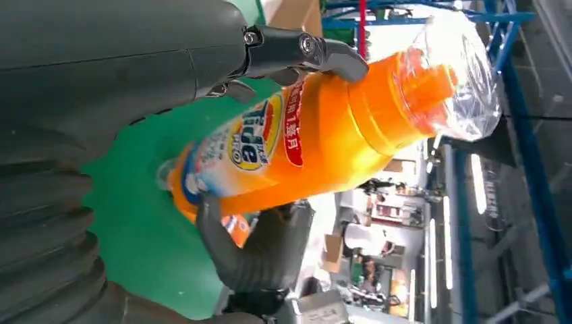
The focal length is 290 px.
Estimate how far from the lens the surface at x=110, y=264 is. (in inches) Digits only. 15.7
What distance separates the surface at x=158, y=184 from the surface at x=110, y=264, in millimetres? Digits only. 137
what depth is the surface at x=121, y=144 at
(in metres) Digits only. 0.409
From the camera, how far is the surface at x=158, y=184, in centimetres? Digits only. 48.1
